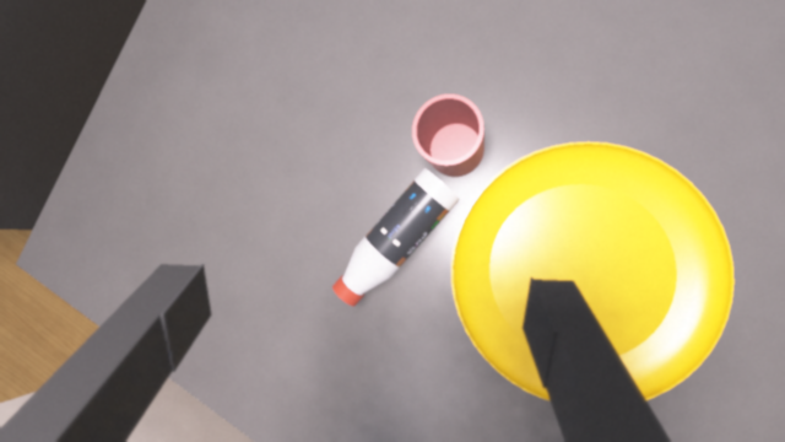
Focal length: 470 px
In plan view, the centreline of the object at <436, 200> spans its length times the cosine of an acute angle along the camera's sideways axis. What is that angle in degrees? 48
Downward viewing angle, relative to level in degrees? 78
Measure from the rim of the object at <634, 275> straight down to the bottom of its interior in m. 0.02
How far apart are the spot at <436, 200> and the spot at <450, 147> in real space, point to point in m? 0.07
